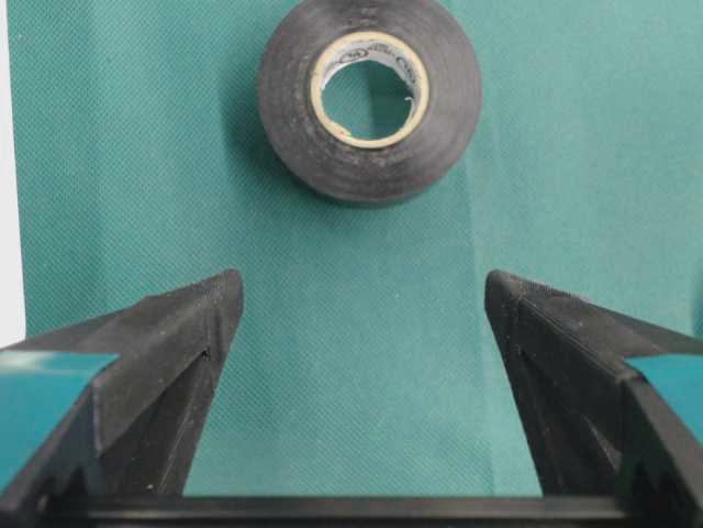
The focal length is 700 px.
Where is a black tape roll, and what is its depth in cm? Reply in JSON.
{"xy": [411, 35], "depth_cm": 21.7}
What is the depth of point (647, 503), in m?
0.086
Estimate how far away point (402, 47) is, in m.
0.217
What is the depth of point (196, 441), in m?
0.141
